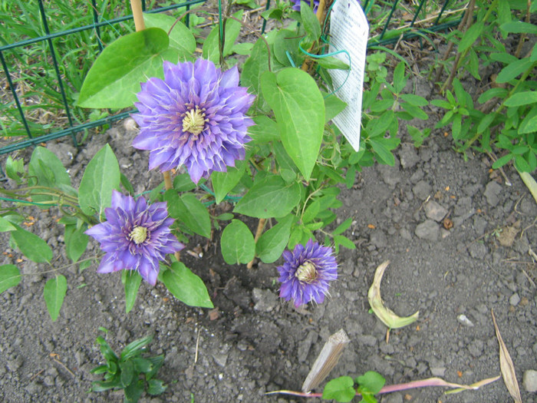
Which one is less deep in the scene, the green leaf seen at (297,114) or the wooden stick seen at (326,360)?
green leaf
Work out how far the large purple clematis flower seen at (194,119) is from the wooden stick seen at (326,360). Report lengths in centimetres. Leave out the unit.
38
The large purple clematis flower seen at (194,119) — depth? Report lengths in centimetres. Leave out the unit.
61
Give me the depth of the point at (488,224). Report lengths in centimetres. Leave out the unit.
102
